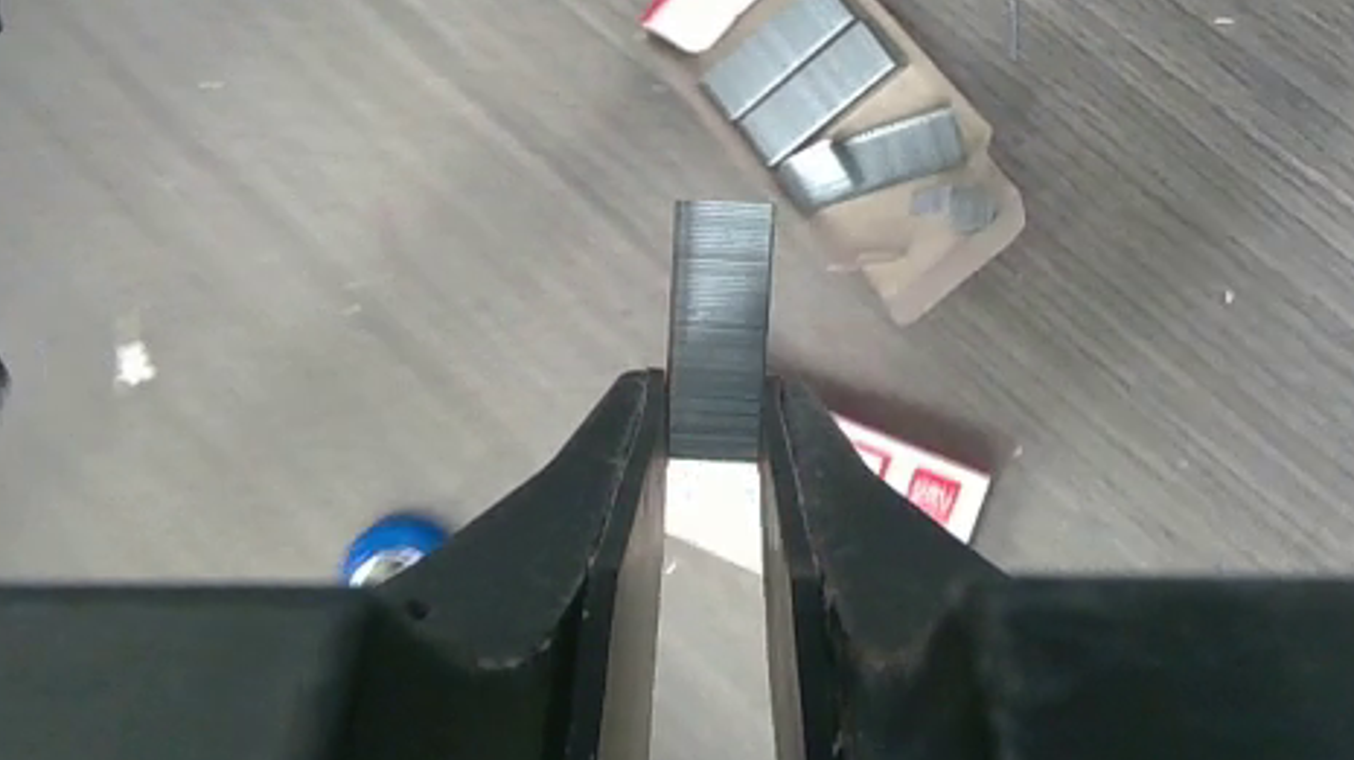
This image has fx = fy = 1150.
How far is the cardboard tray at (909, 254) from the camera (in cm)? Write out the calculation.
Actual size ≈ 7.4 cm
Opposite edges: (748, 13), (974, 268)
Size in pixels = sqrt((974 - 748)^2 + (268 - 13)^2) = 341 px
Depth = focal length * actual size / size in pixels = 1150 * 7.4 / 341 = 25.0 cm
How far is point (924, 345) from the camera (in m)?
0.249
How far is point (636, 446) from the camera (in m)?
0.114
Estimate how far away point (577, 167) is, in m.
0.272
